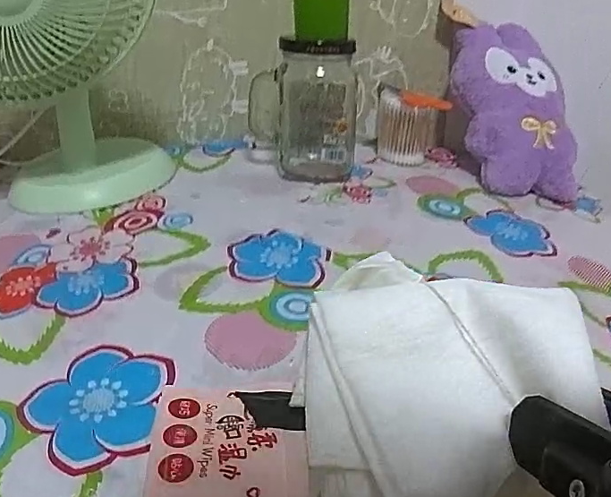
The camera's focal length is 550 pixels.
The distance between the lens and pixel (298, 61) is 49.2 cm.
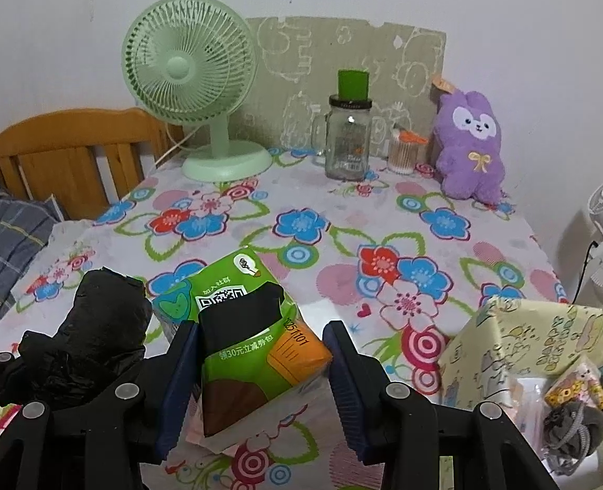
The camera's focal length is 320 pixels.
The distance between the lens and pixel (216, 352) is 10.6 cm.
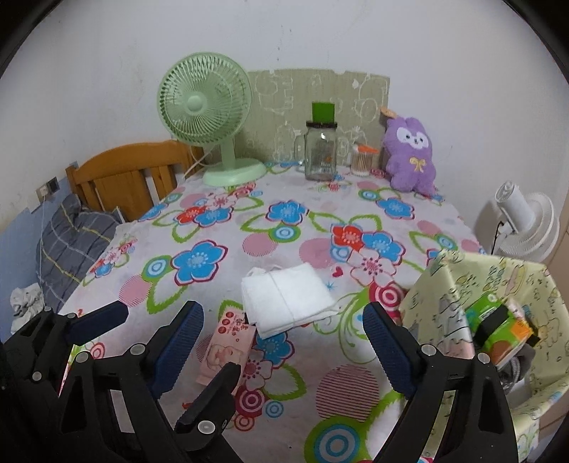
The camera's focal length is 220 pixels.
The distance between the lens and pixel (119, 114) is 56.1 cm.
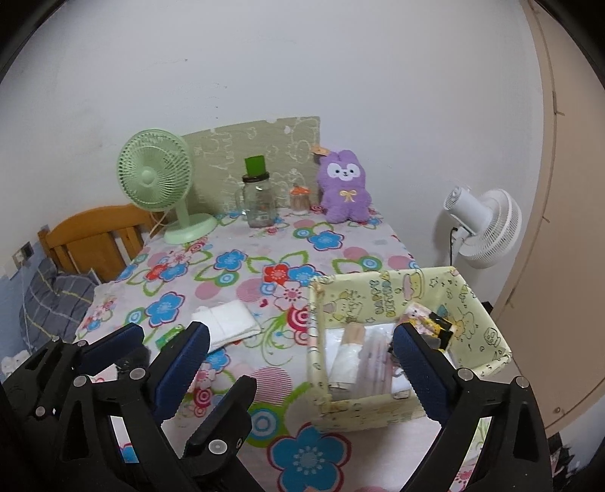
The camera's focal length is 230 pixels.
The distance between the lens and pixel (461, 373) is 6.3 cm.
